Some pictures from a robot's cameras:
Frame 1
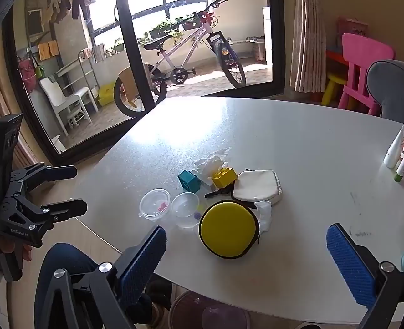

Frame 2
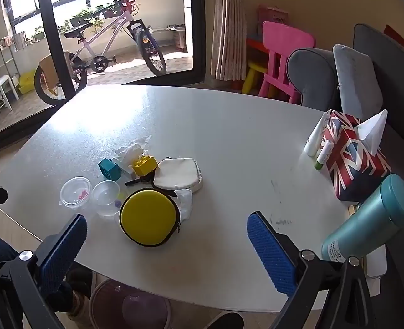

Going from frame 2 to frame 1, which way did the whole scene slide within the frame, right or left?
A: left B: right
B: right
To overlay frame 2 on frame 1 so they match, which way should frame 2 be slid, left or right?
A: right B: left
A: right
